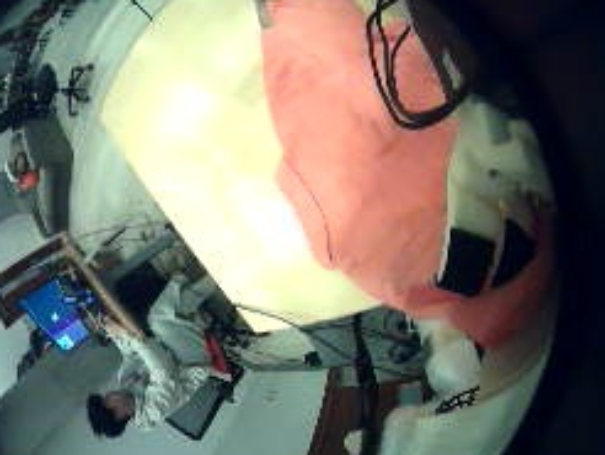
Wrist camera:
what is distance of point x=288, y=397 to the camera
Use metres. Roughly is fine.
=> 1.30 m
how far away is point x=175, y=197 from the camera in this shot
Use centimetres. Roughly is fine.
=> 34 cm
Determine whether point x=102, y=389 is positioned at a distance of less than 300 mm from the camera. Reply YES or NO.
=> NO
